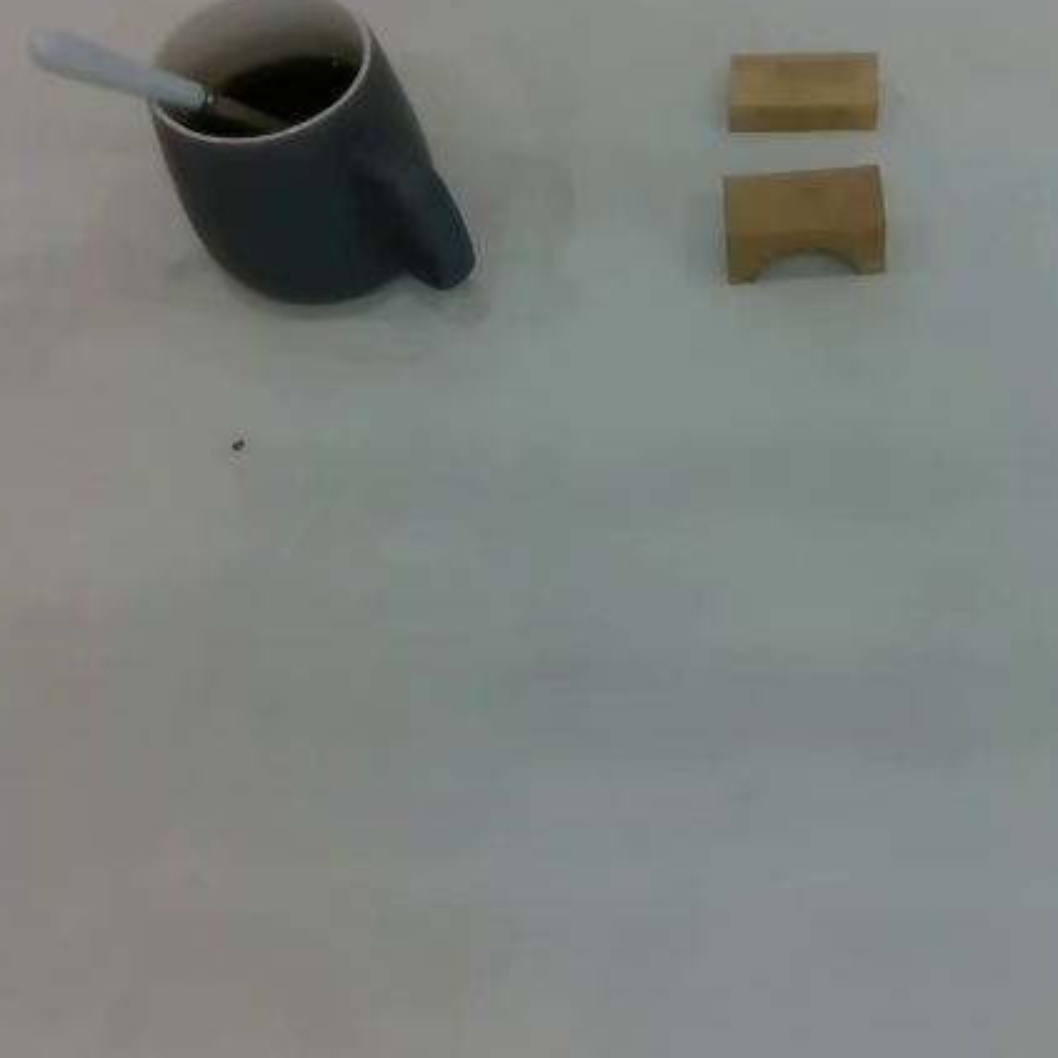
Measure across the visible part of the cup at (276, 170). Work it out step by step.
Physical span ≈ 8.8 cm
Opposite edges: (186, 212), (411, 109)
Apparent span = √((411 - 186)² + (212 - 109)²) = 247 px
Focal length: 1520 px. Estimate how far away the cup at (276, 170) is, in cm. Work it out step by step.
Distance = focal length × physical span / apparent span = 1520 × 8.8 / 247 = 54.2 cm
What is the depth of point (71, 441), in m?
0.562
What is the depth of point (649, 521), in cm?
53.6
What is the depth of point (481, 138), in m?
0.627
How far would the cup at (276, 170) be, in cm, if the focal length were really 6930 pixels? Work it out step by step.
Distance = focal length × physical span / apparent span = 6930 × 8.8 / 247 = 246.9 cm
